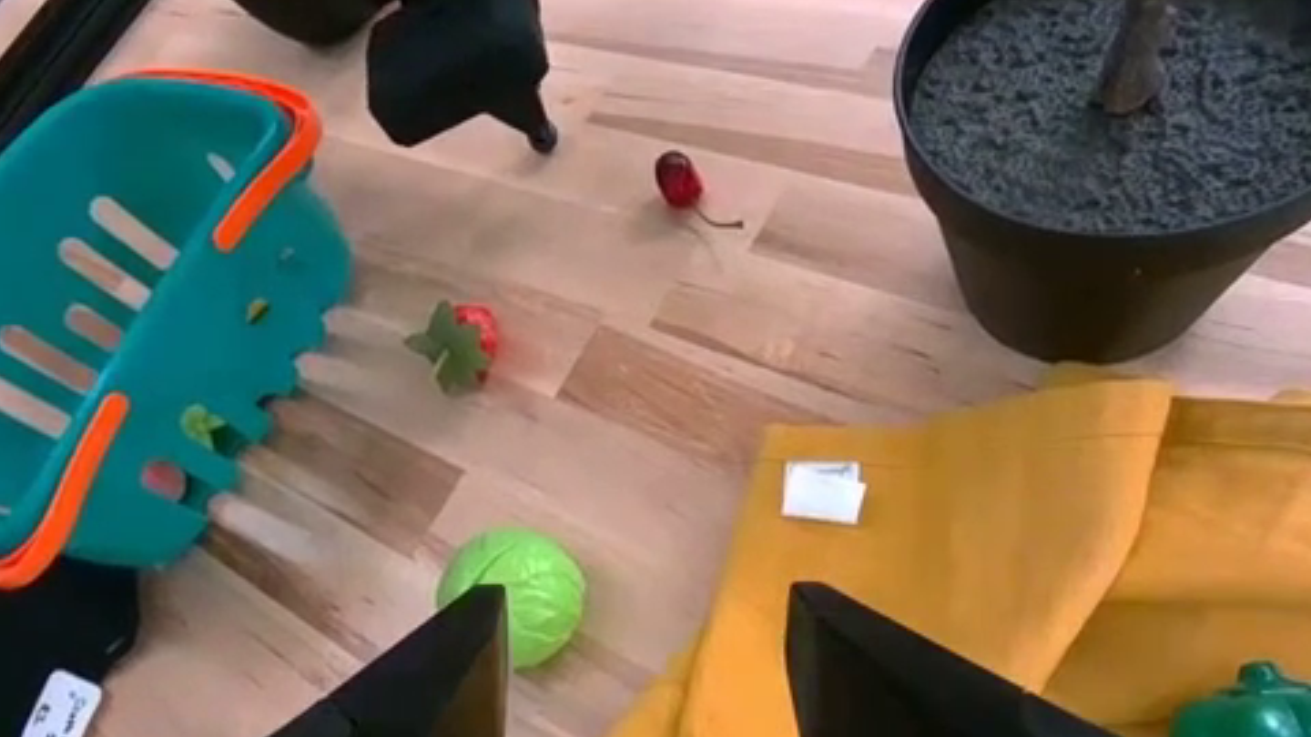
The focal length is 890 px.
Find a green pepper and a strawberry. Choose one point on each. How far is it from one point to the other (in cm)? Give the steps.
Green pepper: pixel (1282, 732), depth: about 21.2 cm
Strawberry: pixel (462, 337), depth: about 36.4 cm
Difference in the image plane: about 24.6 cm
Depth difference = 36.4 - 21.2 = 15.2 cm
Straight-line distance = sqrt(difference in the image plane^2 + depth difference^2) = sqrt(24.6^2 + 15.2^2) = 28.9 cm
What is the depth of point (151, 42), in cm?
61.1
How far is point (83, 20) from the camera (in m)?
0.630
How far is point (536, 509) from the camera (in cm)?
35.5
